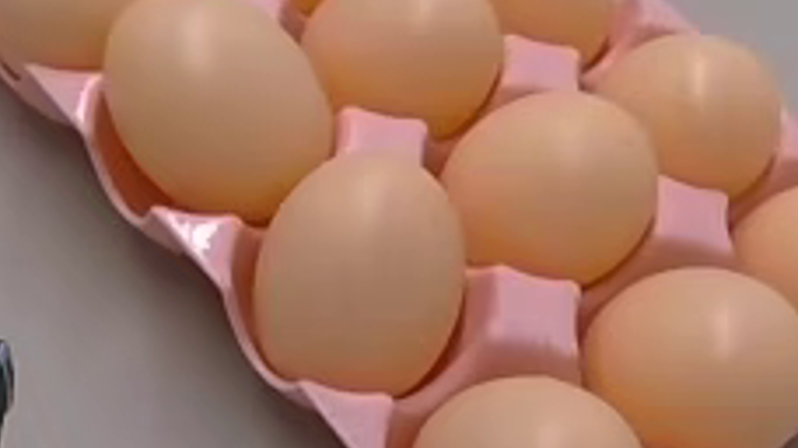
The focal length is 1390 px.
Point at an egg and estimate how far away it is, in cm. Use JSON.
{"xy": [218, 106], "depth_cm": 26.3}
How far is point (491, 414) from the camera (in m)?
0.237
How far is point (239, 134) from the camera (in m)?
0.263
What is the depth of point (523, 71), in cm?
29.7
